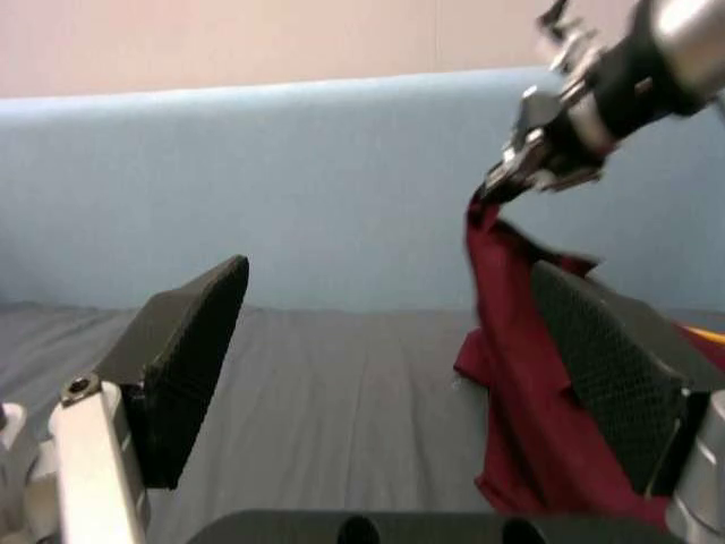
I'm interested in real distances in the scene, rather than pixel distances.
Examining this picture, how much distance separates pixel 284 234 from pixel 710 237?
0.85m

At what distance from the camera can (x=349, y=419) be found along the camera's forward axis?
451mm

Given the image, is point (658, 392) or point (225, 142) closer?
point (658, 392)

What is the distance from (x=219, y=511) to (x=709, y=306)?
0.93 m

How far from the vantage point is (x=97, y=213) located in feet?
2.75

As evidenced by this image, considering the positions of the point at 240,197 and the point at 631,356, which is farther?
the point at 240,197

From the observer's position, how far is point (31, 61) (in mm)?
915

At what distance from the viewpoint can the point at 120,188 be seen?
2.699ft

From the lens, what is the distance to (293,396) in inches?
19.35

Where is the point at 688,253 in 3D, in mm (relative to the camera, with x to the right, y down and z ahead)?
(652, -31, 721)

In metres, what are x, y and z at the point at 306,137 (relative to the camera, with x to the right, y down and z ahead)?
(-0.109, -0.212, 0.763)

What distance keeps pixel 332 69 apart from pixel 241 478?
708 millimetres

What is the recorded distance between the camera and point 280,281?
81.6 cm

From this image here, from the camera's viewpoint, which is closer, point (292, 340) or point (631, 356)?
point (631, 356)

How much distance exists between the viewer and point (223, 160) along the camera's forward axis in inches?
31.03

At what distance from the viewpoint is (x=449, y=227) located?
0.76m

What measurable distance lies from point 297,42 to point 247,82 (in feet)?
0.46

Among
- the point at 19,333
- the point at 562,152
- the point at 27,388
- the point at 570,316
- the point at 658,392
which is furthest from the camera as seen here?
the point at 19,333

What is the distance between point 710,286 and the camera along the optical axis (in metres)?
0.72

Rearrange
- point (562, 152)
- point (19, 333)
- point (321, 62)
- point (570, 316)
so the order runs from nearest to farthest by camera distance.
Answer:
point (570, 316) < point (562, 152) < point (19, 333) < point (321, 62)

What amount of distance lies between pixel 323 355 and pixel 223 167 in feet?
1.36

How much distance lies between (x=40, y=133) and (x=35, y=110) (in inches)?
1.58

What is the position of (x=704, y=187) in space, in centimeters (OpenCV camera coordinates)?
(66.2, -12.4, 70.0)
